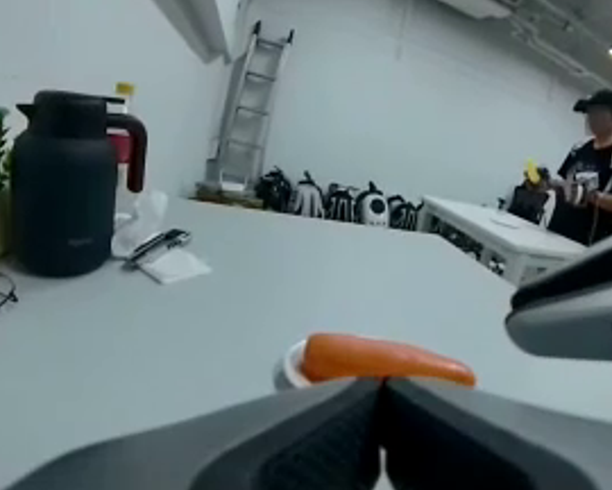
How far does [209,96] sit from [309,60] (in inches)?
45.75

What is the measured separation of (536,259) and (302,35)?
10.429 ft

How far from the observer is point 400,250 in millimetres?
758

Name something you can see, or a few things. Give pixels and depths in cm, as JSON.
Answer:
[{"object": "food", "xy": [386, 361], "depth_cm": 30.5}]

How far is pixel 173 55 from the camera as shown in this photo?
1.47 meters

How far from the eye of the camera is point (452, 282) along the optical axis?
62.4 centimetres

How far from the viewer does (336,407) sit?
0.297 feet

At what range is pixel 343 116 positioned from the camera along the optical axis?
3.42 meters

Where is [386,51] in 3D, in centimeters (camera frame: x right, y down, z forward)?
(81.9, -210.3, 328.0)

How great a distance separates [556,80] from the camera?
3.63m

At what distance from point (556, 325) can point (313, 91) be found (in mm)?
3561

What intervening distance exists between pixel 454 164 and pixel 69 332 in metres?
4.07

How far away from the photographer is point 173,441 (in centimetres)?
7.2

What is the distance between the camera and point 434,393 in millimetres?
92

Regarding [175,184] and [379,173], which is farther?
[379,173]

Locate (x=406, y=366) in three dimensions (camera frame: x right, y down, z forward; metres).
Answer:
(0.090, 0.114, 0.302)

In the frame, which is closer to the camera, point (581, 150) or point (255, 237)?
point (255, 237)

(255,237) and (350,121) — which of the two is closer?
(255,237)
